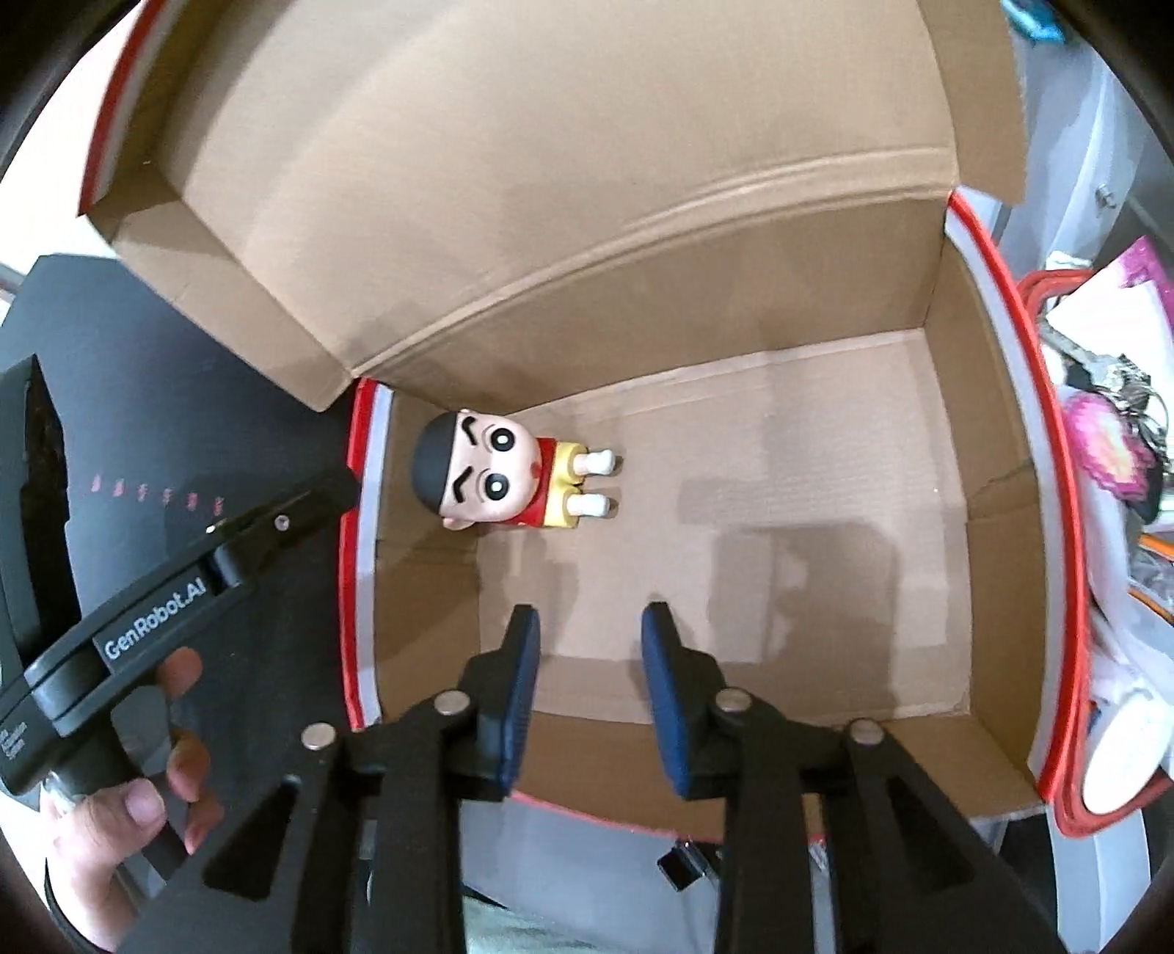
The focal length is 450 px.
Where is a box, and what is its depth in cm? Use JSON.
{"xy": [682, 236], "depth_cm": 14.4}
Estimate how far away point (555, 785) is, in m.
0.156
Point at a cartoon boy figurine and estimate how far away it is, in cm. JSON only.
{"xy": [478, 468], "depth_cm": 22.3}
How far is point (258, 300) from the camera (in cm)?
17.7
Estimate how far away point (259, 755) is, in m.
0.175
